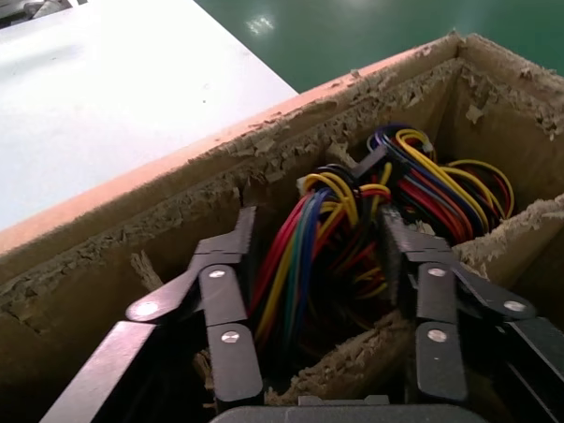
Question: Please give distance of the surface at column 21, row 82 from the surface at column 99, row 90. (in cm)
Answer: ~13.1 cm

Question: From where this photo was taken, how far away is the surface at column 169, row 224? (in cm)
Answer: ~17.1 cm

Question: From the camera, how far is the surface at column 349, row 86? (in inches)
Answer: ~7.7 in

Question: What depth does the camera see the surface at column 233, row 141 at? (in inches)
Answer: ~6.8 in

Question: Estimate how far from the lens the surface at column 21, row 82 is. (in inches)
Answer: ~25.5 in

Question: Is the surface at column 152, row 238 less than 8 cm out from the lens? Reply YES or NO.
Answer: NO

